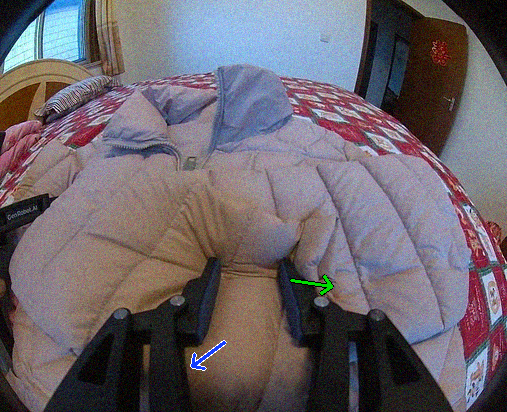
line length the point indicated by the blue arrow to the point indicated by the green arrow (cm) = 8.4
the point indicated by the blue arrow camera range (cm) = 6.2
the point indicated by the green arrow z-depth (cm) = 9.8
